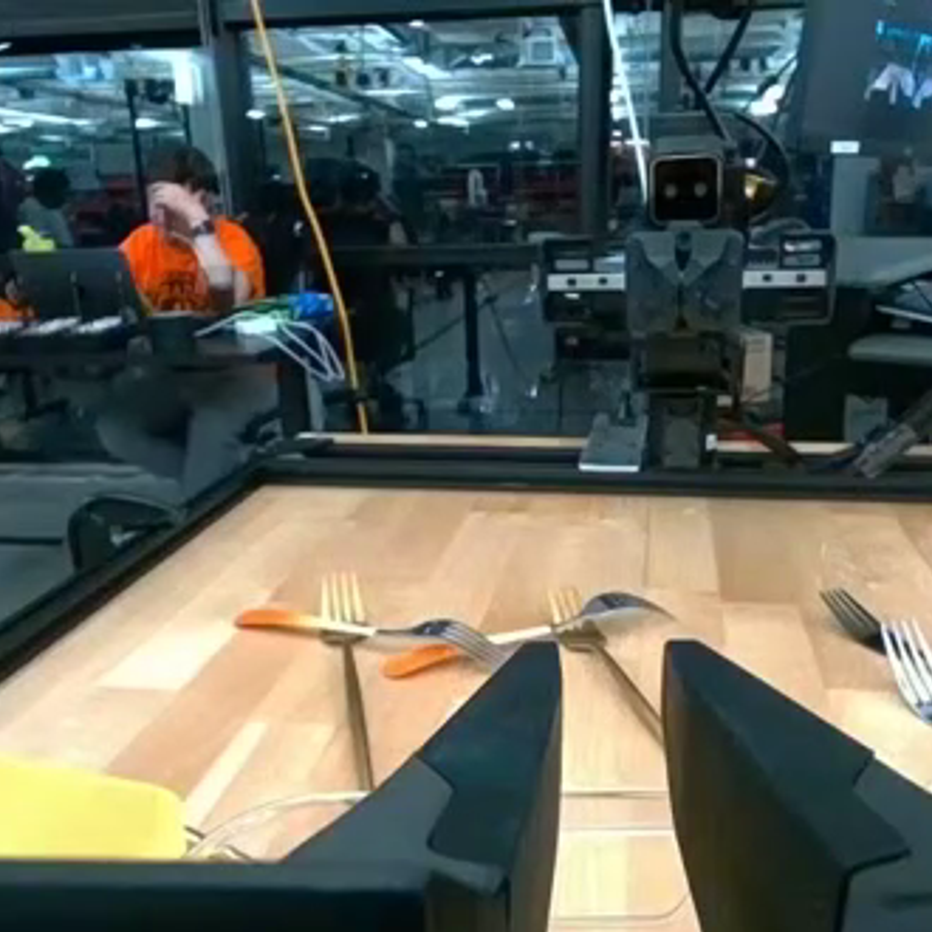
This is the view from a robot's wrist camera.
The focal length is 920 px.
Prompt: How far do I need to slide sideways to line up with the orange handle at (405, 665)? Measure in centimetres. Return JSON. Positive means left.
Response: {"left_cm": 7.4}

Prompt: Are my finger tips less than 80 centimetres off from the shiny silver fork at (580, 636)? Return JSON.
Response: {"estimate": true}

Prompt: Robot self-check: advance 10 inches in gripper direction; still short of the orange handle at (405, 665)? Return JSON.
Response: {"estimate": true}

